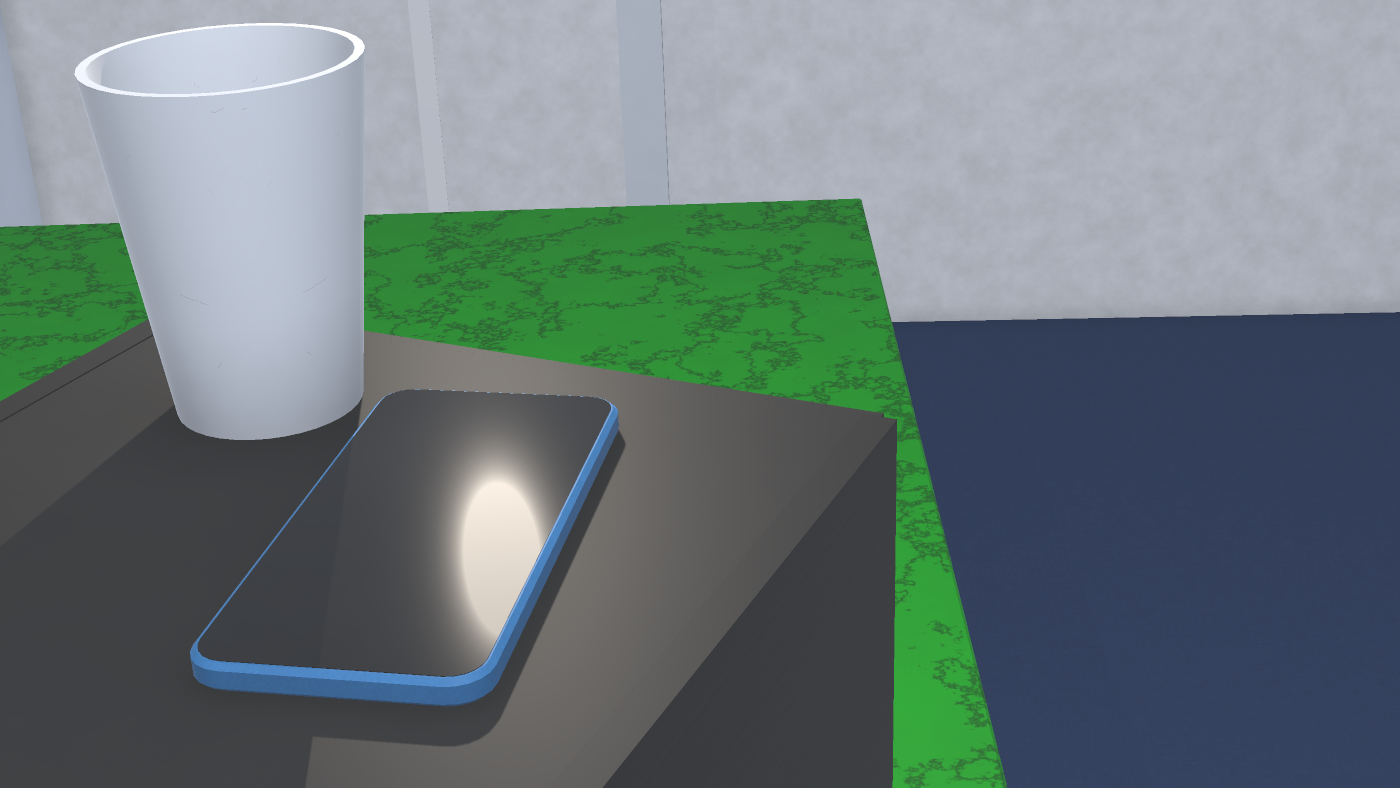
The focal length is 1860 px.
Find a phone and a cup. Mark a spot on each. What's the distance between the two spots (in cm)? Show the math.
Phone: at (414, 552), depth ~ 48.9 cm
Cup: at (242, 215), depth ~ 53.4 cm
Difference across the image ~ 10.9 cm
Depth difference = 53.4 - 48.9 = 4.5 cm
Total distance = sqrt(difference across the image**2 + depth difference**2) = sqrt(10.9**2 + 4.5**2) = 11.8 cm
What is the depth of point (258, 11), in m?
3.647
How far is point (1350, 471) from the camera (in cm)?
321.7
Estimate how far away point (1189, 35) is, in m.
3.612
